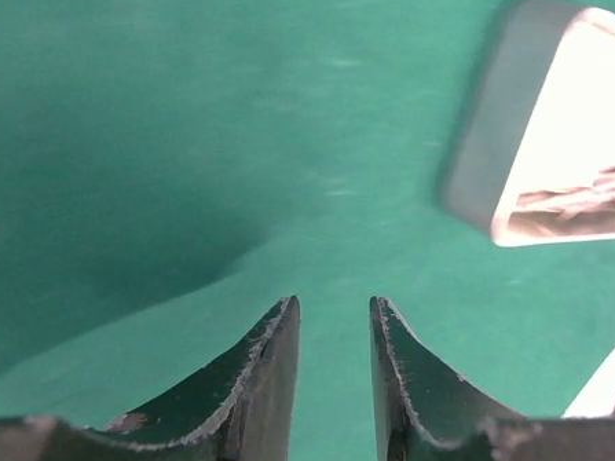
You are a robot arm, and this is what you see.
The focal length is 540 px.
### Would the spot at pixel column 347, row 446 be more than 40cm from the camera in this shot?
no

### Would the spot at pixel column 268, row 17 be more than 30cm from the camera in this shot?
no

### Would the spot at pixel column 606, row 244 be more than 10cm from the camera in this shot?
yes

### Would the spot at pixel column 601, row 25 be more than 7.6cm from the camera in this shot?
yes

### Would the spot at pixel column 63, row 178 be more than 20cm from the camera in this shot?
no

